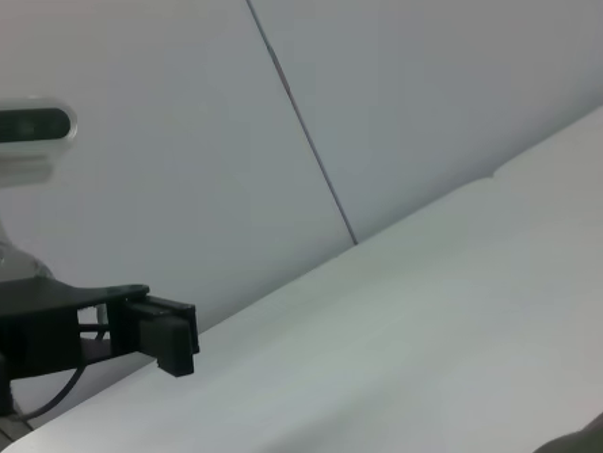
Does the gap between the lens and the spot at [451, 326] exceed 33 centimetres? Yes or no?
Yes.
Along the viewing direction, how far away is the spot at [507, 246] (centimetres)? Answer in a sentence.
The spot at [507, 246] has a depth from the camera of 71.9 centimetres.
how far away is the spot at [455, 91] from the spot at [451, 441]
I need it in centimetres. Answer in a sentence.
The distance separating the spot at [451, 441] and the spot at [455, 91] is roughly 53.0 centimetres.
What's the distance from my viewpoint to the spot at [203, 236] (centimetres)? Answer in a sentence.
From where the picture was taken, the spot at [203, 236] is about 86.6 centimetres away.
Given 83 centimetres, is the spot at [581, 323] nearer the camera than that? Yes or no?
Yes.
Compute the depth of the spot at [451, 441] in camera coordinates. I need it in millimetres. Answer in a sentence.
The spot at [451, 441] appears at a camera distance of 482 millimetres.
